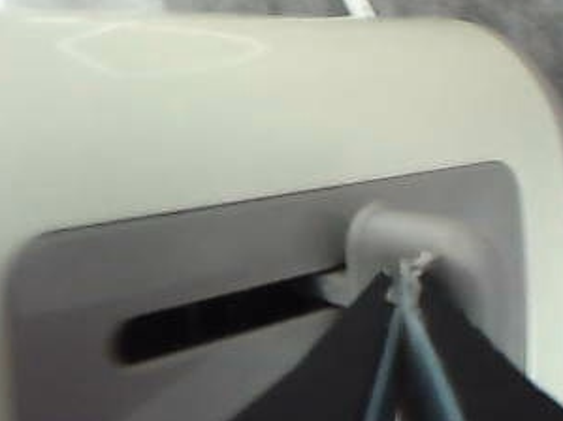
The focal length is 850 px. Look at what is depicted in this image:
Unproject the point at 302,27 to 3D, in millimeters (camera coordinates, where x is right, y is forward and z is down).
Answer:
(4, 177, -38)

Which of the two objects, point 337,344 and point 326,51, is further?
point 326,51

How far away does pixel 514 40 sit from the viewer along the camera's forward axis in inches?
8.98

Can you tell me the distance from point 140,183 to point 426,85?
0.071 meters

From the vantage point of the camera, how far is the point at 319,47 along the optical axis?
6.65 inches

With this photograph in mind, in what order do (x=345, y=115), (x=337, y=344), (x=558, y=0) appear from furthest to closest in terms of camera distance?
(x=558, y=0) → (x=345, y=115) → (x=337, y=344)

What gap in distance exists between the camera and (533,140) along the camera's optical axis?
0.187m

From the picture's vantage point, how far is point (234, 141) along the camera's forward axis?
143 mm

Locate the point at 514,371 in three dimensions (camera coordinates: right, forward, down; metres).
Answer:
(0.027, 0.097, 0.019)

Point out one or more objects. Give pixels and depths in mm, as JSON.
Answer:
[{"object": "lever knob", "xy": [400, 233], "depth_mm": 150}]

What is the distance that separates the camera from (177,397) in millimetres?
133

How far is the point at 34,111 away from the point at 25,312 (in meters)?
0.029

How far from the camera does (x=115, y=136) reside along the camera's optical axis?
132mm

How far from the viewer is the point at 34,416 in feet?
0.393

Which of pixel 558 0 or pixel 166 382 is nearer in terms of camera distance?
pixel 166 382

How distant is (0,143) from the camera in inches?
4.83

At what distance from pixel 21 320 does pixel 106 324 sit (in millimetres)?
12
